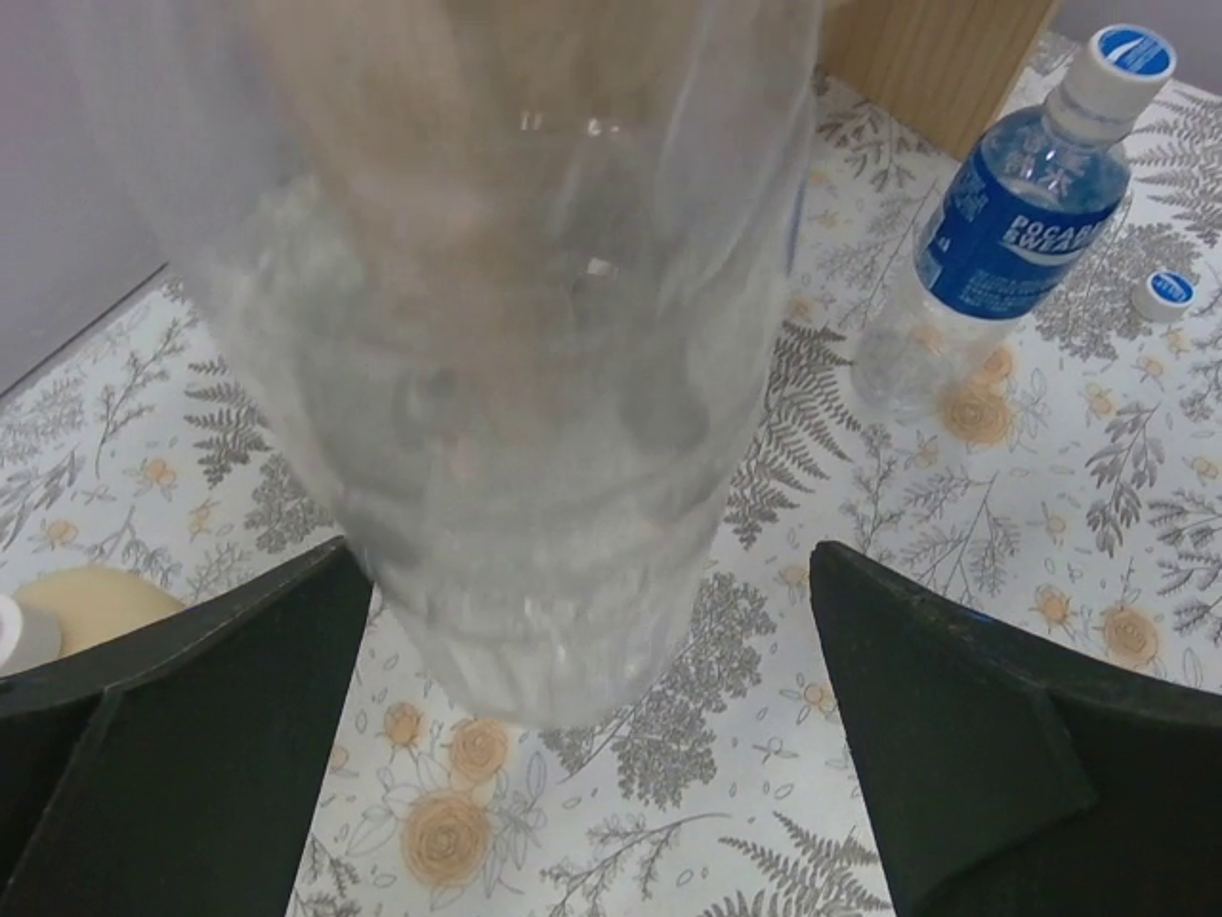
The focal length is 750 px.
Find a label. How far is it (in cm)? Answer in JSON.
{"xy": [995, 253], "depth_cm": 31.4}
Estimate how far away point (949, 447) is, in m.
0.43
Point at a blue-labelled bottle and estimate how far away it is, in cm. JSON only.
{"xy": [1037, 191], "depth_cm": 29.1}
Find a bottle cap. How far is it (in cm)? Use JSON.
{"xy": [1165, 297], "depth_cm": 45.6}
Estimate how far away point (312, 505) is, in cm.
41.3
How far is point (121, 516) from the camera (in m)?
0.41
